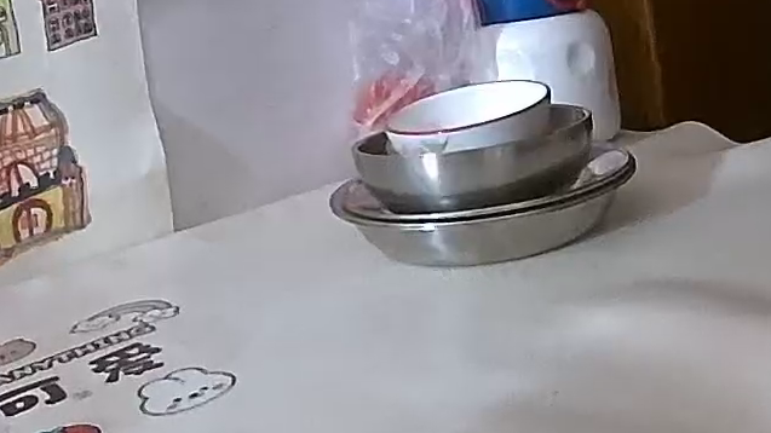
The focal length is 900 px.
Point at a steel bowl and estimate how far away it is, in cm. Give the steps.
Position in the image: (506, 173)
Opposite edges: (361, 181), (591, 146)
Size in pixels = sqrt((591 - 361)**2 + (181 - 146)**2) = 233 px
Physical size ~ 11.5 cm
Distance = focal length * physical size / size in pixels = 900 * 11.5 / 233 = 44.4 cm
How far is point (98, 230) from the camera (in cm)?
58.2
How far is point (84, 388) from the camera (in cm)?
37.4
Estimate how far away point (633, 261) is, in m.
0.399
